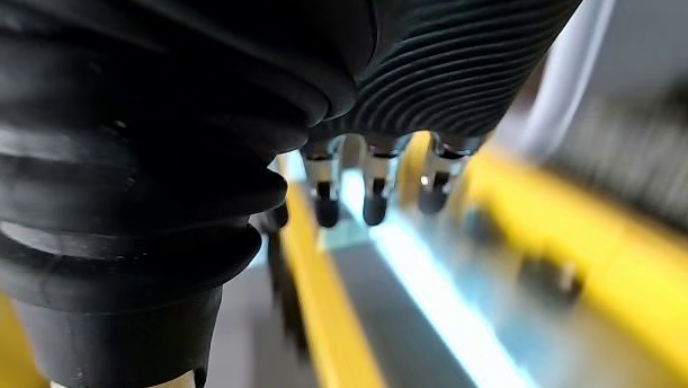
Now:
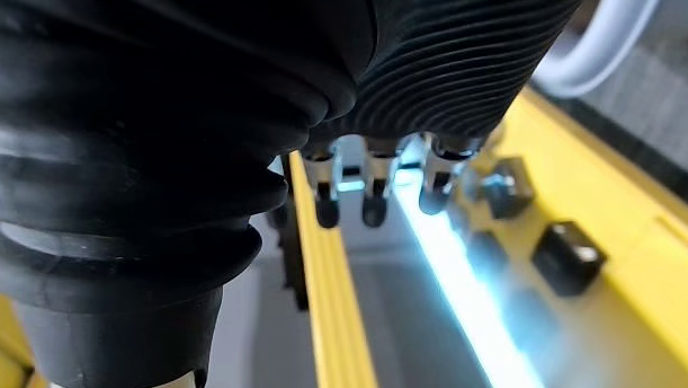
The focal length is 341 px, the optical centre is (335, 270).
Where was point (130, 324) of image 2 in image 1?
on the gripper
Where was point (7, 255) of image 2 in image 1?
on the gripper
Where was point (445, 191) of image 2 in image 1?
on the gripper
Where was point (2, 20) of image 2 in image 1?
on the gripper
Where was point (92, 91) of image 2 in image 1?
on the gripper
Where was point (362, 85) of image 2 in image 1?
on the gripper
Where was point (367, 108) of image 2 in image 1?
on the gripper
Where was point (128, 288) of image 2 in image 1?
on the gripper
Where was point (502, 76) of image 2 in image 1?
on the gripper
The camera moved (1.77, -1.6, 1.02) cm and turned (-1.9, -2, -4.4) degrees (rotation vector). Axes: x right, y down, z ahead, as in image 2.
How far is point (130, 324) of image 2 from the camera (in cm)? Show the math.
In image 1: it moves with the camera, so can't triangulate
Depth by eye ≈ 5.8 cm
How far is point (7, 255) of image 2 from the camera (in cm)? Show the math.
In image 1: it moves with the camera, so can't triangulate
Depth by eye ≈ 4.8 cm
